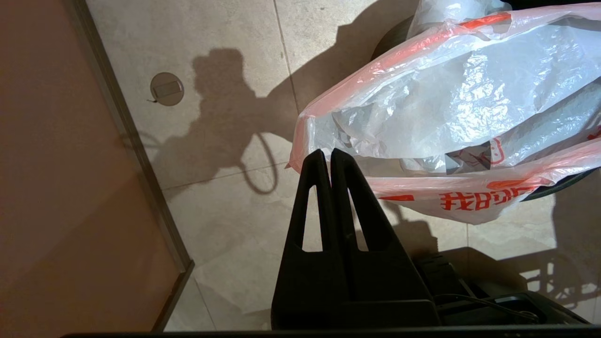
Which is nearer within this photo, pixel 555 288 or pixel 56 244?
pixel 56 244

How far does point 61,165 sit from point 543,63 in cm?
52.9

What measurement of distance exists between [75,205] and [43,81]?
0.544ft

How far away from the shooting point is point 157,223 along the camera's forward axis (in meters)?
0.583

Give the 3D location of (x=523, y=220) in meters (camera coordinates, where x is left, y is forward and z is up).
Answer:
(-0.492, 0.647, -0.101)

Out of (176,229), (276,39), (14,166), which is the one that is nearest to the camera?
(14,166)

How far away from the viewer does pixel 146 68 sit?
55.8 centimetres

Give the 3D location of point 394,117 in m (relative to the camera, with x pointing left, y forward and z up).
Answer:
(-0.079, 0.245, 0.046)

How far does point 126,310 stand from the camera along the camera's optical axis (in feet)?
1.478

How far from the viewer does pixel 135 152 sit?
56.0 cm

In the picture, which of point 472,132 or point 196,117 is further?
point 196,117

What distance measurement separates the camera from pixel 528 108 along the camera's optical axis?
0.807 feet

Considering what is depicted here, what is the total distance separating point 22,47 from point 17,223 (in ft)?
0.723

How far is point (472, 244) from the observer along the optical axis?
2.181 feet

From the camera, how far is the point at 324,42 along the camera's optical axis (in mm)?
540

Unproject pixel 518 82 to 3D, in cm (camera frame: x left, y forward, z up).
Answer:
(-18.0, 24.3, 7.4)

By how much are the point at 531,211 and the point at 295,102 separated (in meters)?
0.554

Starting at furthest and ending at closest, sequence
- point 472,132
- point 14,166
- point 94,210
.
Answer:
point 94,210 > point 14,166 > point 472,132

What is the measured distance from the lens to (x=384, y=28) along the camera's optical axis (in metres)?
0.534

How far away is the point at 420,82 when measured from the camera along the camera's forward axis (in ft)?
0.762

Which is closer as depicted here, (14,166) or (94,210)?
(14,166)

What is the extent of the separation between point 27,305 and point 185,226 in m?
0.341

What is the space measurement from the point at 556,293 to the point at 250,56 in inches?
34.61
